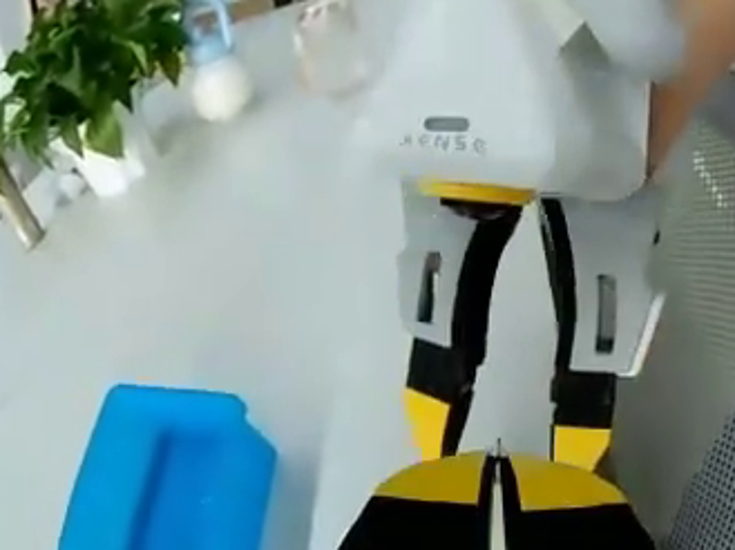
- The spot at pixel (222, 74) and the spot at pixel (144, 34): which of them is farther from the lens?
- The spot at pixel (222, 74)
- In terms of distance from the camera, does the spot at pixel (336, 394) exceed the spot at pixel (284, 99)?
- No
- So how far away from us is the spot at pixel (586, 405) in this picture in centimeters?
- About 15.2 cm
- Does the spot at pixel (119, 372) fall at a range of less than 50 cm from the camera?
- Yes
